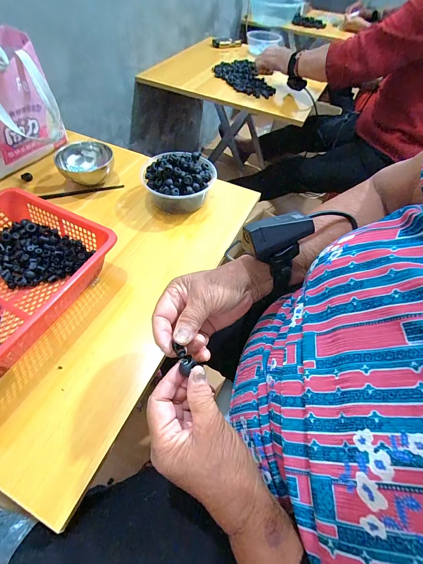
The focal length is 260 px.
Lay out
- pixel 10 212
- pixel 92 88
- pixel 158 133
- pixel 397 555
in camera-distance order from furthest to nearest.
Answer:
pixel 158 133 → pixel 92 88 → pixel 10 212 → pixel 397 555

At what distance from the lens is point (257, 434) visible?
259 mm

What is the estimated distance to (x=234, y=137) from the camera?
1343 mm

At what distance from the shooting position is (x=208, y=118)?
4.569 feet

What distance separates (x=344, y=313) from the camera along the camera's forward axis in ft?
0.64

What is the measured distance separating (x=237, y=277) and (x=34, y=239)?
13.10 inches

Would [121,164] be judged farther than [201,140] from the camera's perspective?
No

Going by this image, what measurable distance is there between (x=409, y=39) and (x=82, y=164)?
0.80 metres

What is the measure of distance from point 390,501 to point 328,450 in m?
0.04

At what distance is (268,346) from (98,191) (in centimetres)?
45.9

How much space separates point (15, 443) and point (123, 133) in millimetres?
938

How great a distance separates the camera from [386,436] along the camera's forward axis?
14.6cm

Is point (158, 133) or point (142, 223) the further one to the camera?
point (158, 133)

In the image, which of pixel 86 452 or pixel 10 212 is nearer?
pixel 86 452

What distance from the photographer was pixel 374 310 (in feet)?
0.58

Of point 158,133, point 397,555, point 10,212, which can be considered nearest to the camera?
point 397,555

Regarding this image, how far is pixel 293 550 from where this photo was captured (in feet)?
0.58

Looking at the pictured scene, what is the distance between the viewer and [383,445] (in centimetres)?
14.5

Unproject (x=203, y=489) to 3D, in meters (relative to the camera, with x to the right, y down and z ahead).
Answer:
(-0.006, 0.157, 0.193)

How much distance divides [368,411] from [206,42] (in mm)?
1417

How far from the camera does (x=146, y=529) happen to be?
0.931ft

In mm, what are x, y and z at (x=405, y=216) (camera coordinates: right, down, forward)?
(145, -49, 199)

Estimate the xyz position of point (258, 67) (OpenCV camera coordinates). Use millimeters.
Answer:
(159, -723, 900)
